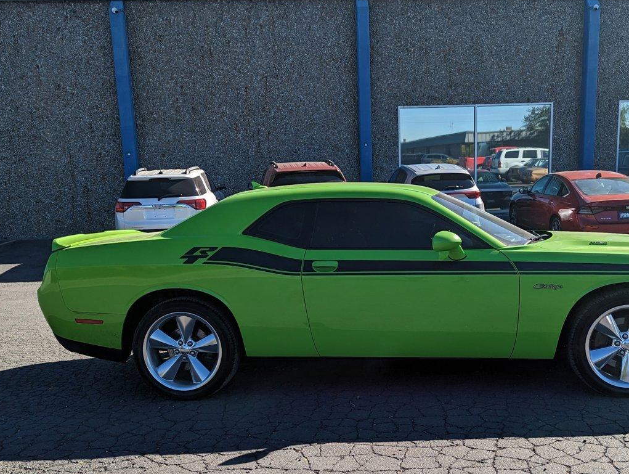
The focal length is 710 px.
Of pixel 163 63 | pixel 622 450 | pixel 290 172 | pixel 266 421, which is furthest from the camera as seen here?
pixel 163 63

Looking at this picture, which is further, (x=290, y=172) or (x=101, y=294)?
(x=290, y=172)

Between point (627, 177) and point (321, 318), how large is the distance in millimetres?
8916

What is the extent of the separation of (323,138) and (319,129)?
0.77 ft

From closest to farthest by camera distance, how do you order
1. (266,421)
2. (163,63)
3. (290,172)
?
(266,421)
(290,172)
(163,63)

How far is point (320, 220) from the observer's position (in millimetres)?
5252

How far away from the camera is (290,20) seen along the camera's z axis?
56.3 ft

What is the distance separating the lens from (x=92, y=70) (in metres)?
17.1

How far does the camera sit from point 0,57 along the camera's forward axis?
17.0 metres

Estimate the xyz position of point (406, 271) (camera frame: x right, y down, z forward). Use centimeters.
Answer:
(65, 24, 495)

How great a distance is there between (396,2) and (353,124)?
303cm

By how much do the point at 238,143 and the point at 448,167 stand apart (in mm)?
6386

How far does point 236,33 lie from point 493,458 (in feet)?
48.3

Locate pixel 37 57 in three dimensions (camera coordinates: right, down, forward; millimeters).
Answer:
(-6263, -4066, 17025)

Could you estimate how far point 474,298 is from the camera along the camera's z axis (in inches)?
191

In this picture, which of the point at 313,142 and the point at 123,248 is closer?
the point at 123,248

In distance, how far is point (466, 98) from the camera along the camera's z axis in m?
17.7

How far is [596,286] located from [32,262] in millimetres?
11130

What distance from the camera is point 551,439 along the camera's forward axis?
13.6ft

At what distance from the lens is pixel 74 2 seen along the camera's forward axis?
55.7ft

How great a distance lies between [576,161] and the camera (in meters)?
18.0

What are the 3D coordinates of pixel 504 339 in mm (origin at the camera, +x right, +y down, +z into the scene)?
(1331, 716, 4874)
